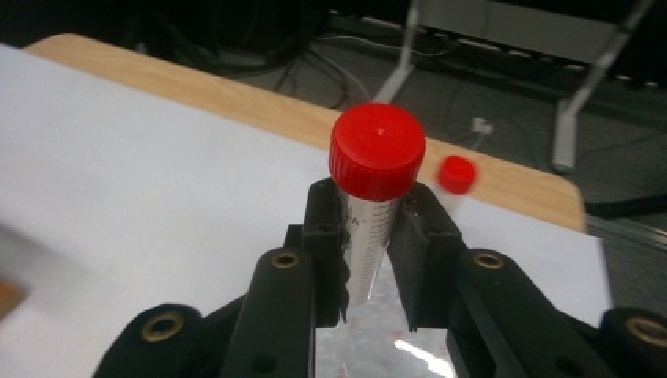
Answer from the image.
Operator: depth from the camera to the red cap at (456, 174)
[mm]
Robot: 177 mm
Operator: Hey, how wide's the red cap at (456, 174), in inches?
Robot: 0.7 in
